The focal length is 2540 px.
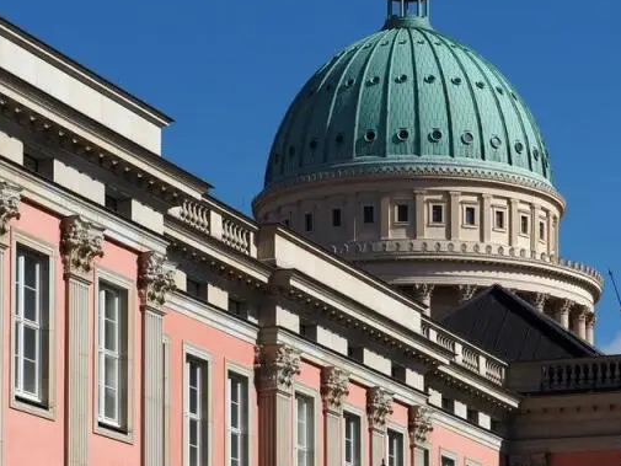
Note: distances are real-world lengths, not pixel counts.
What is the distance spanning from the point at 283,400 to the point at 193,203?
6.08 meters

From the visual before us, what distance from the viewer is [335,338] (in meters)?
66.0

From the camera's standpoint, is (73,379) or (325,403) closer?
(73,379)

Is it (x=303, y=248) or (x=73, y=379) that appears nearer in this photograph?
(x=73, y=379)

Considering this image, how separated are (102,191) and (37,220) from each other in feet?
9.58

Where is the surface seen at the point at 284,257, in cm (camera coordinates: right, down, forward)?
(-64, 61, 6308)

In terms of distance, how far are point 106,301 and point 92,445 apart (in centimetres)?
320

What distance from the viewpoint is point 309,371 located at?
6408 centimetres

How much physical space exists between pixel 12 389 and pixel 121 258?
552cm

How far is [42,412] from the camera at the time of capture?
4653cm

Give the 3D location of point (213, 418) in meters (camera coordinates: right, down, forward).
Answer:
(-2.23, 4.26, 58.55)

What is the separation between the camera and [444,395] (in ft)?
249

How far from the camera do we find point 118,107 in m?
50.7

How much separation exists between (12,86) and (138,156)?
5.43m

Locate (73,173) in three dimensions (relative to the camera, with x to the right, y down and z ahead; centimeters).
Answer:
(-451, -112, 4849)

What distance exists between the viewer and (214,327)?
59.0m

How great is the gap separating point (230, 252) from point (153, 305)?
8005 millimetres

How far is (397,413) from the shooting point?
7054 centimetres

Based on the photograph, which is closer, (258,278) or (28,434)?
(28,434)

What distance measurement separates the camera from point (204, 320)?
191 feet

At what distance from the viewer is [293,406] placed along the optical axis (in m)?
62.4
